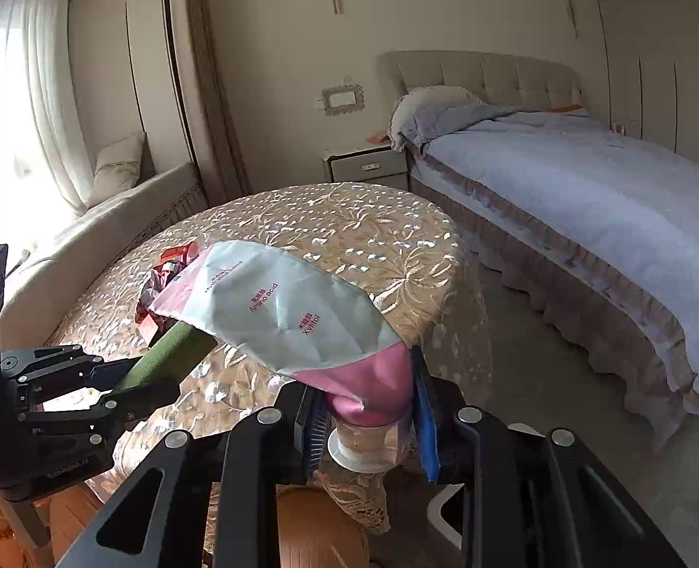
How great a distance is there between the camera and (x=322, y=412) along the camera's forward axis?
9.5 centimetres

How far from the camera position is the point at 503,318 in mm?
979

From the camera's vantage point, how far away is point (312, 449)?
0.077 m

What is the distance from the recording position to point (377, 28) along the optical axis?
5.124 feet

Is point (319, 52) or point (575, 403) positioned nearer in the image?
point (575, 403)

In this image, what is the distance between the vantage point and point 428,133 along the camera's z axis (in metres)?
1.485

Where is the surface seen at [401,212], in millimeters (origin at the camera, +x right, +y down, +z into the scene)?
(85, -117, 498)

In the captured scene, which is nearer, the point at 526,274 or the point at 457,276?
the point at 457,276

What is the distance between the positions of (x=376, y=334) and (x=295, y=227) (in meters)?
0.447

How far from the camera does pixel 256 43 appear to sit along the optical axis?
148.7cm

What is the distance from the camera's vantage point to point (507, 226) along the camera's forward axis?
3.251ft

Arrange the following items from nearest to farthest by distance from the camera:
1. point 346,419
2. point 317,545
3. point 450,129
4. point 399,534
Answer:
point 346,419 < point 317,545 < point 399,534 < point 450,129

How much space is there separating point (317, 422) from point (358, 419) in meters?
0.013

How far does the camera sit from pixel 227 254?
0.121m

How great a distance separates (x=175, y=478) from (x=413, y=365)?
84mm

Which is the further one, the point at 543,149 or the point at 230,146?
the point at 230,146

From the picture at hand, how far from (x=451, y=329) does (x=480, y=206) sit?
1004 mm

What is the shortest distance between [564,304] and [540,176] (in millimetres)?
400

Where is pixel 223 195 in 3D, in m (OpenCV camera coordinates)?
(-0.692, -0.474, 1.549)

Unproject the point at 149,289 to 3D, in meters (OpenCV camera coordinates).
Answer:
(-0.257, 0.007, 0.340)

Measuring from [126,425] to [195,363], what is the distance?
62mm

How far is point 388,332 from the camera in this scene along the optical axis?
110mm

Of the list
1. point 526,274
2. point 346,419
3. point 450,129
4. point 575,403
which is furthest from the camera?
point 450,129
